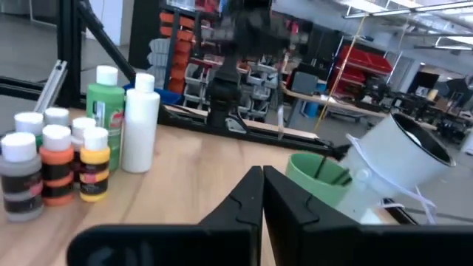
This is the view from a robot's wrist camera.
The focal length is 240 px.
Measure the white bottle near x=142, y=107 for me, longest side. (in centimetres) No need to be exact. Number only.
16
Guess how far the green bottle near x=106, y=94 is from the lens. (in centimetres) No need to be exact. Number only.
34
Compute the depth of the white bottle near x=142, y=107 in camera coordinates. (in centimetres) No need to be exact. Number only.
36
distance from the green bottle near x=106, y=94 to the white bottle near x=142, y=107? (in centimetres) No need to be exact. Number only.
5
